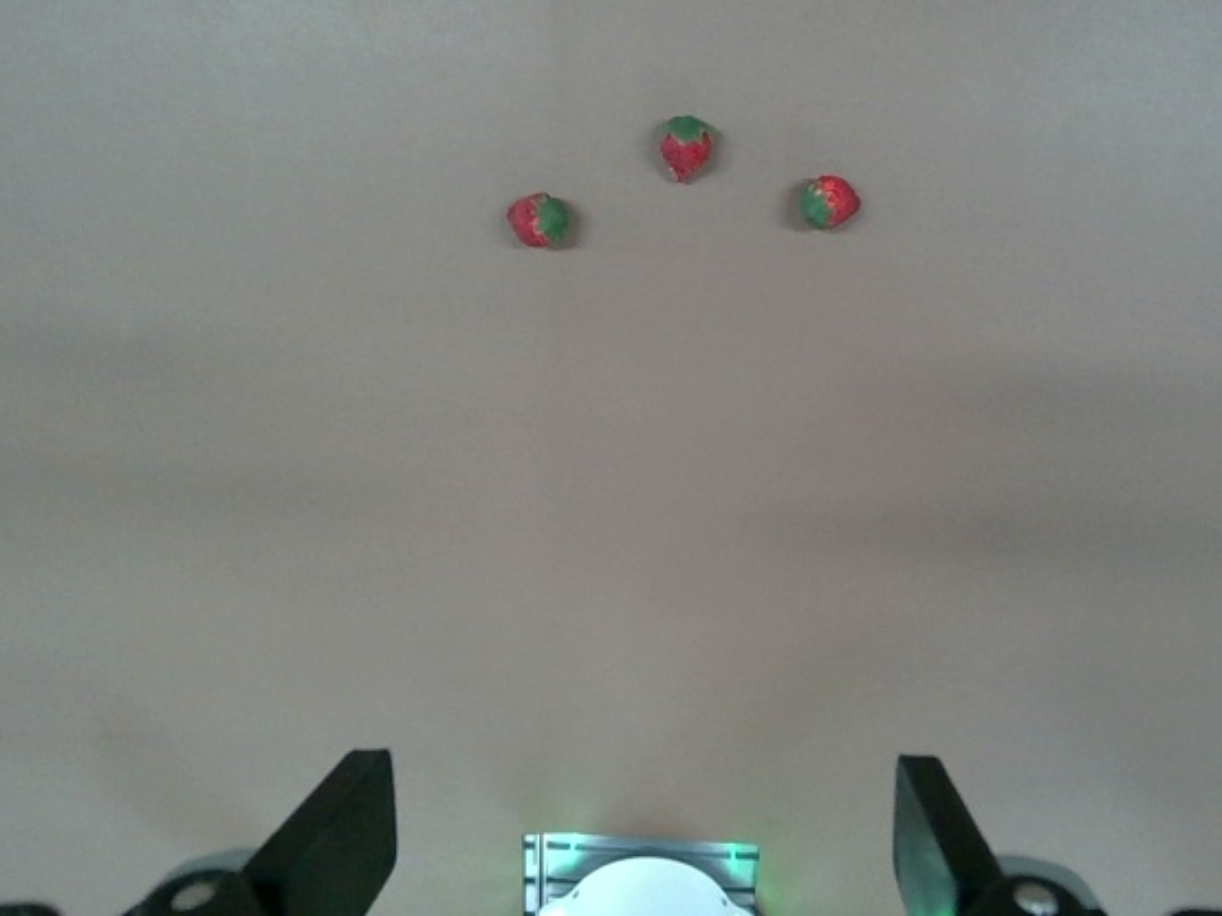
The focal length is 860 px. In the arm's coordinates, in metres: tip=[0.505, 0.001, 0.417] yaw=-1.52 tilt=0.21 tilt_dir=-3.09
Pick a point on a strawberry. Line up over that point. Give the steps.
Strawberry: pixel (688, 142)
Spot straight below the gripper: (686, 347)
Error right in the picture ≈ 0.004 m
Error up in the picture ≈ 0.126 m
Picture right, in the arm's axes = (cos(yaw), sin(yaw)) = (cos(-1.52), sin(-1.52)) = (0.051, -0.999)
Picture up, in the arm's axes = (-sin(yaw), cos(yaw)) = (0.999, 0.051)
Move = error right * picture right + error up * picture up = 0.004 * (0.051, -0.999) + 0.126 * (0.999, 0.051) = (0.126, 0.002) m
Target = tip + move = (0.505, 0.001) + (0.126, 0.002) = (0.631, 0.003) m
Length of the move = sqrt(0.126^2 + 0.002^2) = 0.126 m
Already lined up (within 0.02 m)? 0.126 >= 0.02, so no
